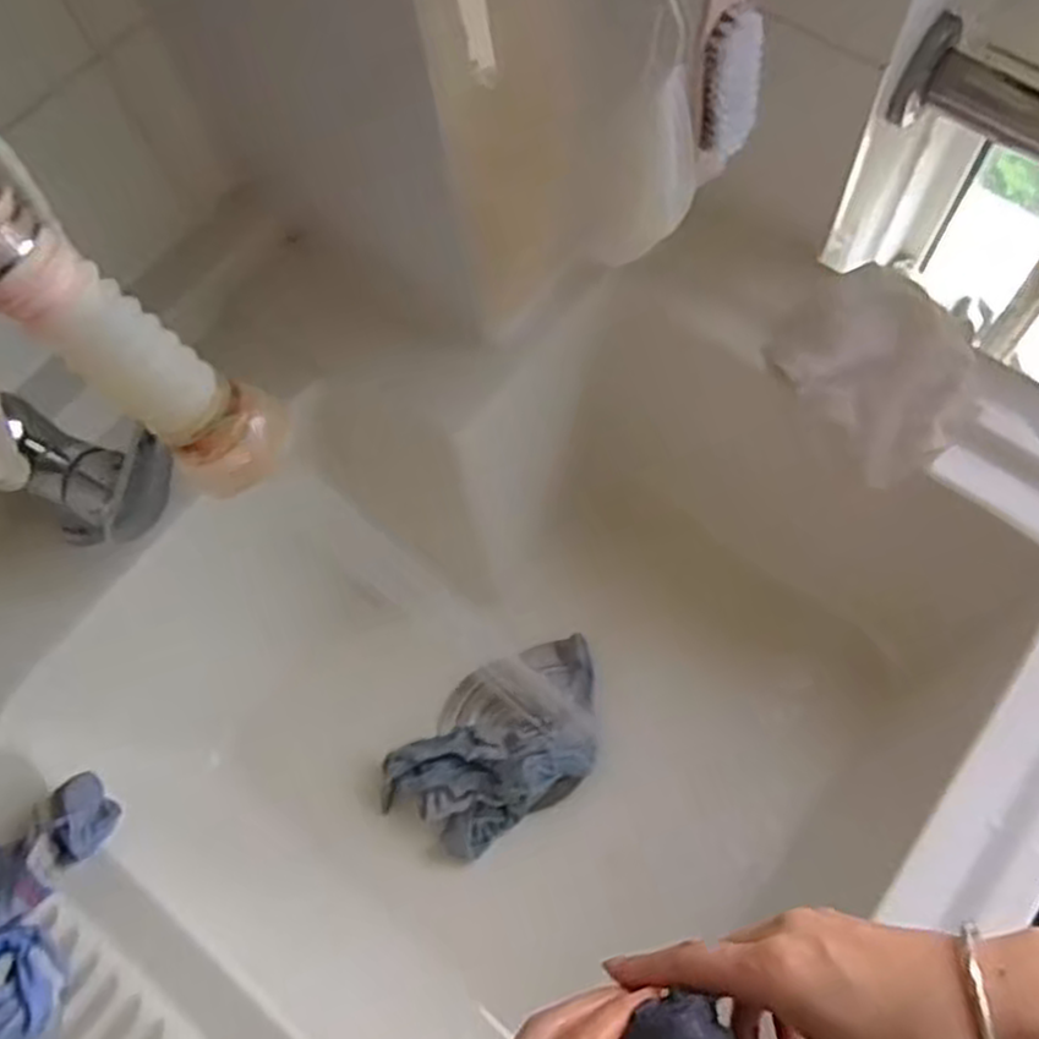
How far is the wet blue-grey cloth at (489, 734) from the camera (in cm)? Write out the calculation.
Edges: (382, 811), (594, 664)
True span ~ 18.3 cm
Span in pixels = sqrt((594 - 382)**2 + (811 - 664)**2) = 258 px
Focal length ~ 930 px
Distance from the camera = focal length * true span / span in pixels = 930 * 18.3 / 258 = 66.0 cm
